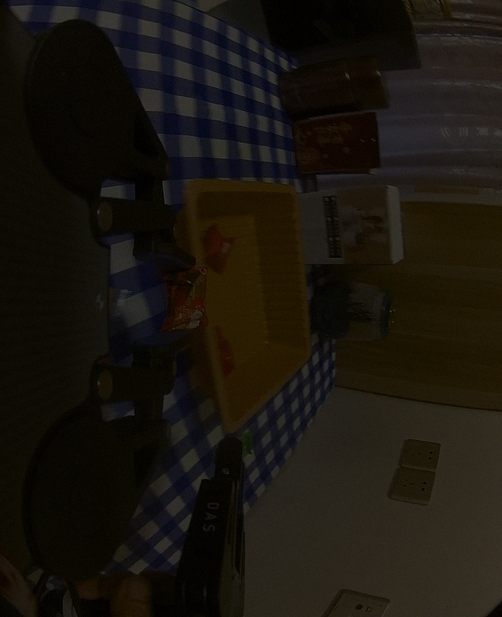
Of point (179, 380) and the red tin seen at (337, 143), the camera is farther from the red tin seen at (337, 143).
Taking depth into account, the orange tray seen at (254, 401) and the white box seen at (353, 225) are 32 cm apart.
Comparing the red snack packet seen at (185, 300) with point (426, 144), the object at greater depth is point (426, 144).
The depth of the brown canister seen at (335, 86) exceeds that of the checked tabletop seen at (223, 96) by 6 cm.
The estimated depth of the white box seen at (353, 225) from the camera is 46 cm.
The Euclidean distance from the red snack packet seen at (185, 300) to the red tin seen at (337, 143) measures 45 cm.
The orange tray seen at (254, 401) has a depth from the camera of 35 cm.
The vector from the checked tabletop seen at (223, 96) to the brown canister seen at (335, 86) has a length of 21 cm.
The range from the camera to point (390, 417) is 64 cm.
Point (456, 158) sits 96 cm from the camera.
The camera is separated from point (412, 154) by 108 cm.
